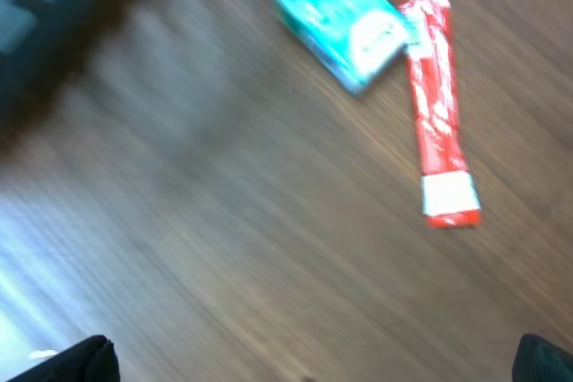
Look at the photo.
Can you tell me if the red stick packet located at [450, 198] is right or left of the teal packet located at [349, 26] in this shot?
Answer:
right
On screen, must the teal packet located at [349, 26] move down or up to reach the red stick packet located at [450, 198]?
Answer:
down
